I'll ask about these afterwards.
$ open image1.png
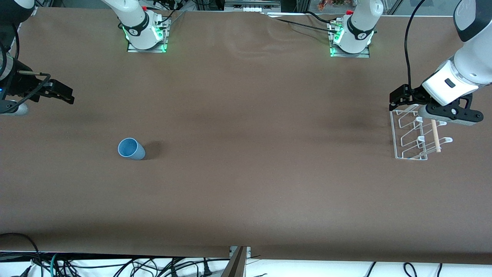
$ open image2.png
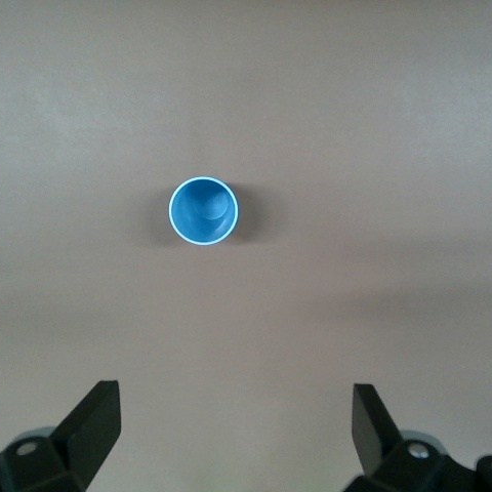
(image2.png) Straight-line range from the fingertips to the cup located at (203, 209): 0.413 m.
